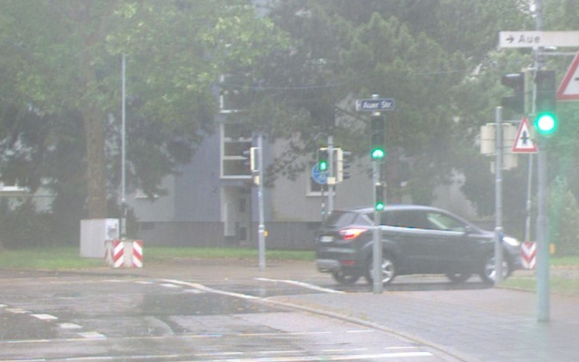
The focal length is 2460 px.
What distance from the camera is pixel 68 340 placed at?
29.6 meters

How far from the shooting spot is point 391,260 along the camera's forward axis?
165 ft

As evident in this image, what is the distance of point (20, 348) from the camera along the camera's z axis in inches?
1098

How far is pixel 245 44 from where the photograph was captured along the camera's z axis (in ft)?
223

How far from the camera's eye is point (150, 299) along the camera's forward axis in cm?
6700

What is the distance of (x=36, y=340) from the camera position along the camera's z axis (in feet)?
97.0

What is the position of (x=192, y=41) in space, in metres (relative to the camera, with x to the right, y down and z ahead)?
(-2.79, -4.01, 71.60)

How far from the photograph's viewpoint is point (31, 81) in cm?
8038

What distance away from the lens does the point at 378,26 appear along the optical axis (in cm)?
6866

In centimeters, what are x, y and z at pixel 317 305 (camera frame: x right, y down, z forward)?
(44, 194, 3866)

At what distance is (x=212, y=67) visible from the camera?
224 ft
